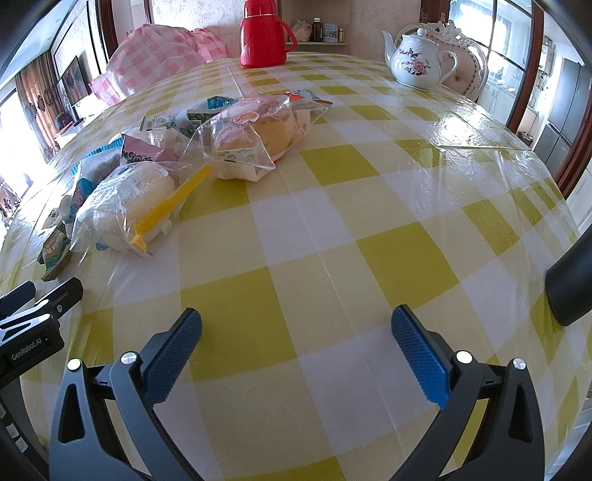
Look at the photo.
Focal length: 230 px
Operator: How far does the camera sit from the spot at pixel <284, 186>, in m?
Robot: Roughly 0.173 m from the viewpoint.
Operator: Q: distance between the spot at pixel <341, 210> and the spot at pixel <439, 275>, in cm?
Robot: That's roughly 8.1 cm.
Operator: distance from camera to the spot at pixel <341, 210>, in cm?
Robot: Estimated at 15.7 cm.
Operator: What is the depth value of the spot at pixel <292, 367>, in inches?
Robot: 3.9 in from the camera.
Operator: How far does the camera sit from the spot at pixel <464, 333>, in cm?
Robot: It's about 10.2 cm away.
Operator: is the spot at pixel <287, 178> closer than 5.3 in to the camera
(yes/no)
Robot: No.
